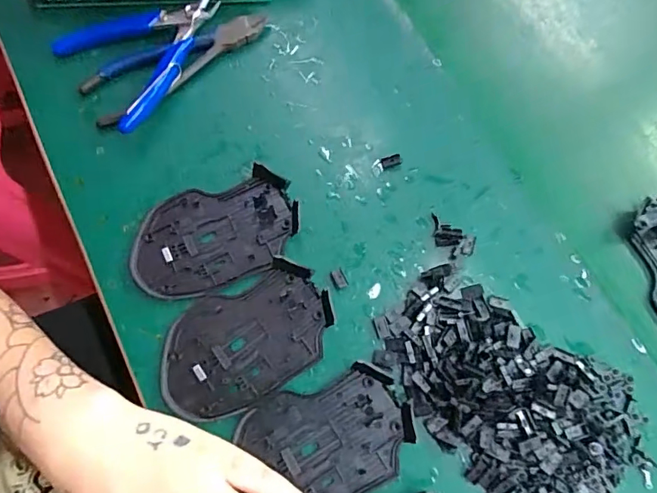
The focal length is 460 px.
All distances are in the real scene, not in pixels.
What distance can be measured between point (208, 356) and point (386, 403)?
4.57 inches

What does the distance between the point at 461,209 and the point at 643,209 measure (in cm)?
13.0

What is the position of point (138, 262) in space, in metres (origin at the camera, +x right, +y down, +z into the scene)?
(-0.129, 0.011, 0.310)

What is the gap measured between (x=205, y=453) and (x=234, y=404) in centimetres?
3.5

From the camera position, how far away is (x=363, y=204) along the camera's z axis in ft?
1.078

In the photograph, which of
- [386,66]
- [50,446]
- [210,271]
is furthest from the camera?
[386,66]

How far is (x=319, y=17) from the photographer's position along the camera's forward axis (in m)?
0.372

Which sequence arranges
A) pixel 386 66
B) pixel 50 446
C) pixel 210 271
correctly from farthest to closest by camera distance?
pixel 386 66, pixel 210 271, pixel 50 446

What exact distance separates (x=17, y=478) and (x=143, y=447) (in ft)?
0.311

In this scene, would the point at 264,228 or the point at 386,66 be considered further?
the point at 386,66

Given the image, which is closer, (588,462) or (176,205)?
(588,462)

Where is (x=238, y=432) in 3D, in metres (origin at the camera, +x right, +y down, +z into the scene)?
(-0.055, 0.113, 0.278)

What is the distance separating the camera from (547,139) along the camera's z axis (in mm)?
346

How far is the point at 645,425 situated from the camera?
280 mm

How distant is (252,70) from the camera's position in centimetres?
35.9

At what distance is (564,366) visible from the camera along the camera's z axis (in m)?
0.286

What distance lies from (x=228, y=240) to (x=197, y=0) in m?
0.195

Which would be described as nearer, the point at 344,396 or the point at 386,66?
the point at 344,396

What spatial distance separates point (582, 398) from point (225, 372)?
221mm

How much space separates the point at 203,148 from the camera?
0.339m

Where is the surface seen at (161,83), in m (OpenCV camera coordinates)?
(-0.121, -0.118, 0.333)

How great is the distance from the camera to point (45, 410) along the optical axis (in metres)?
0.266

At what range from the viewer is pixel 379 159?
1.090 feet
